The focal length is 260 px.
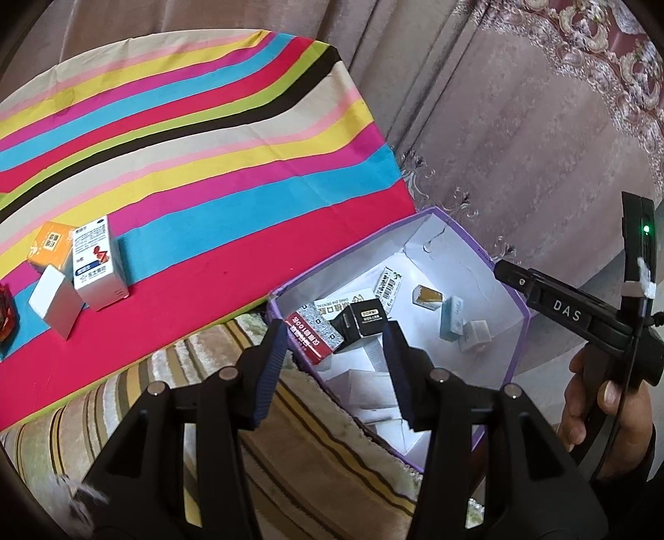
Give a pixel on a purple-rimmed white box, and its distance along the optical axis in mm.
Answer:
(521,328), 302 mm

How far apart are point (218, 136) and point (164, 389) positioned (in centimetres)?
38.2

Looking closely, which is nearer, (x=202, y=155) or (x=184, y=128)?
(x=202, y=155)

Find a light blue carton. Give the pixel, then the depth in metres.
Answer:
[452, 318], 0.371 metres

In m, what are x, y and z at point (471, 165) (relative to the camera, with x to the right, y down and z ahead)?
(0.518, -0.361, 0.830)

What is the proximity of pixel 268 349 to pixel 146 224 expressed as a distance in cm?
21.8

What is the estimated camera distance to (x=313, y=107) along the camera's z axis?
39.7 centimetres

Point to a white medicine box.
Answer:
(98,263)

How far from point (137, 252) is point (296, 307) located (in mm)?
182

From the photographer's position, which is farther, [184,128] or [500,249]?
[500,249]

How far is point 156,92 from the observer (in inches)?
13.24

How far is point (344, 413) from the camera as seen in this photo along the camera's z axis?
150 millimetres

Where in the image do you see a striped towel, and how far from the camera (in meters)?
[316,449], 0.107 meters

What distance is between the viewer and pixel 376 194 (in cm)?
35.7

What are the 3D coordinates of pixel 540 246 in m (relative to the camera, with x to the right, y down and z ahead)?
(0.749, -0.053, 0.715)

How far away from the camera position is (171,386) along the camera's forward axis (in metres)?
0.112

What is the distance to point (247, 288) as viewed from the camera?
0.211m

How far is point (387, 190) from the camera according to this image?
0.375 m

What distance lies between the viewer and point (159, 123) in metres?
0.318

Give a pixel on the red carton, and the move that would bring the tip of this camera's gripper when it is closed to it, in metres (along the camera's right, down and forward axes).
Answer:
(313, 335), offset (-0.022, 0.042, 0.125)

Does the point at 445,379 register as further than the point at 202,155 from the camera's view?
No

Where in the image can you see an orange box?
(50,245)

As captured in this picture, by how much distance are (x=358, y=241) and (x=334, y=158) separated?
0.174 m
